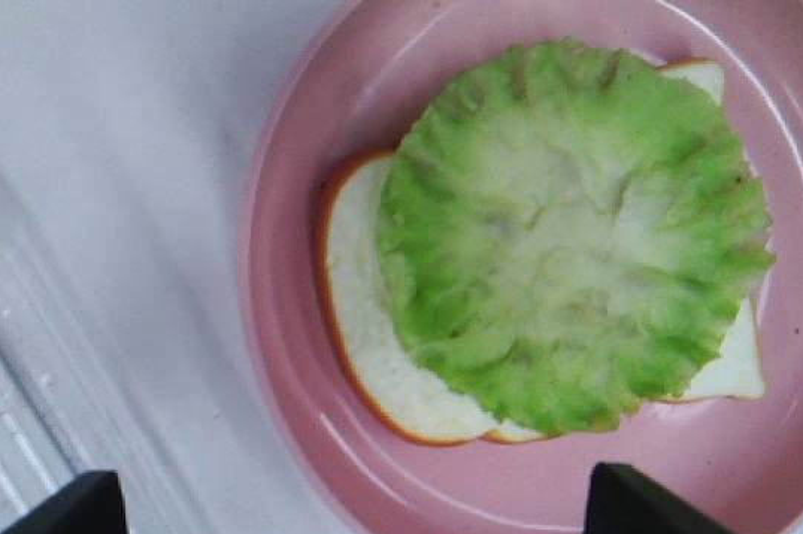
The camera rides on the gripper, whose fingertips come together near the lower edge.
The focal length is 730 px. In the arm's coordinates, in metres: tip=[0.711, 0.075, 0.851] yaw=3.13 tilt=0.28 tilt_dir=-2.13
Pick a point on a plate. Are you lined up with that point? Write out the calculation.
Plate: at (481, 515)
Where the gripper would land: (298, 390)
Gap right in the image ≈ 0.064 m
Gap up in the image ≈ -0.046 m
Image right, in the arm's axes = (cos(yaw), sin(yaw)) = (cos(3.13), sin(3.13)) = (-1.000, 0.012)
Image up, in the arm's axes = (-sin(yaw), cos(yaw)) = (-0.012, -1.000)
Move = gap right × image right + gap up × image up = 0.064 × (-1.000, 0.012) + (-0.046) × (-0.012, -1.000) = (-0.063, 0.047) m
Goal = tip + move = (0.711, 0.075) + (-0.063, 0.047) = (0.648, 0.122) m
Length of the move = √((-0.063)² + 0.047²) = 0.079 m
Lined up (within 0.02 m)? 0.079 ≥ 0.02, so no
